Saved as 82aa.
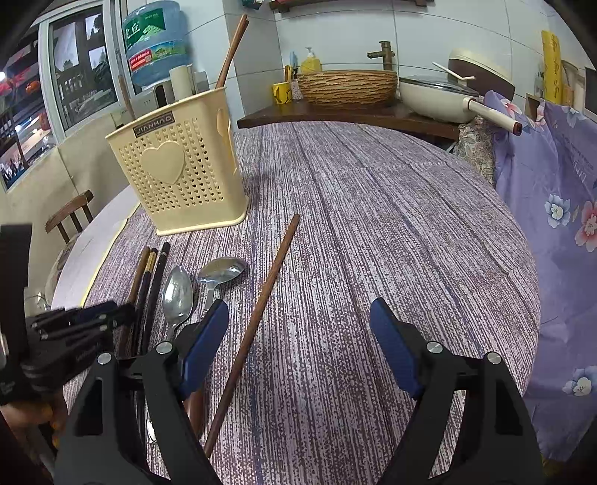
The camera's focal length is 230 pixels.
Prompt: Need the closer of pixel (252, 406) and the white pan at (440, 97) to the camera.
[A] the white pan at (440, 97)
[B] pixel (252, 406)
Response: B

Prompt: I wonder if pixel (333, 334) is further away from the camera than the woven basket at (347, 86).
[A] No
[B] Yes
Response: A

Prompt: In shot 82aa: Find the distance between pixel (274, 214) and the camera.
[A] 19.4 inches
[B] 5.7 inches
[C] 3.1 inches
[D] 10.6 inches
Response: D

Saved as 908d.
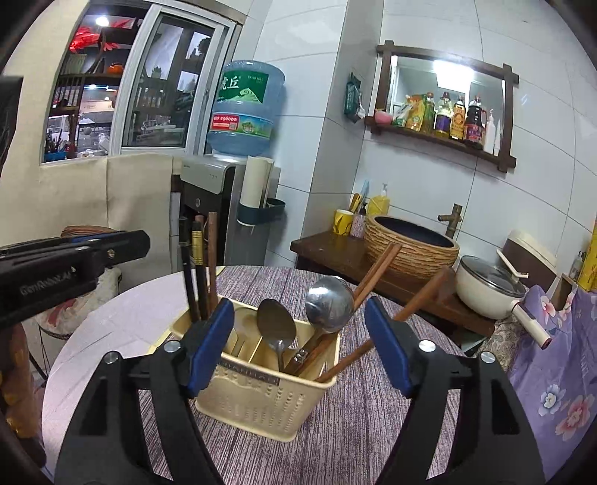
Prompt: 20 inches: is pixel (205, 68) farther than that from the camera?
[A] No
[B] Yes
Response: B

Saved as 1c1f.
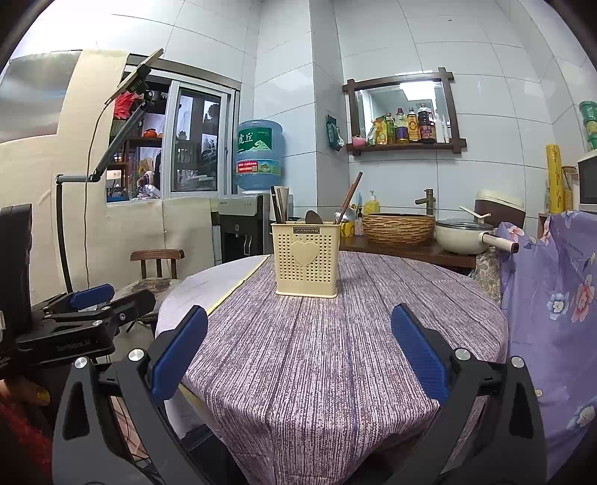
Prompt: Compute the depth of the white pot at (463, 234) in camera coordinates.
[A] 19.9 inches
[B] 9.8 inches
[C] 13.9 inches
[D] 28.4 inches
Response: D

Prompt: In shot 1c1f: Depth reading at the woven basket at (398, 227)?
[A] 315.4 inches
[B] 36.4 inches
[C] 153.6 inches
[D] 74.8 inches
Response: B

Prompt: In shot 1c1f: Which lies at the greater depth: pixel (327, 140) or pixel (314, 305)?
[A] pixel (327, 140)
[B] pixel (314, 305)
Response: A

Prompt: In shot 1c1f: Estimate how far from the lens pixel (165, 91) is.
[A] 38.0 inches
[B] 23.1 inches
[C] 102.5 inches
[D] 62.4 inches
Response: A

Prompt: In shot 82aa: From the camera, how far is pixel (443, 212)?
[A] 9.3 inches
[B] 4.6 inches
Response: A

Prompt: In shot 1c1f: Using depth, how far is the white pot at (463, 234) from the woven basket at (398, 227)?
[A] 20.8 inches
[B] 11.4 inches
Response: B

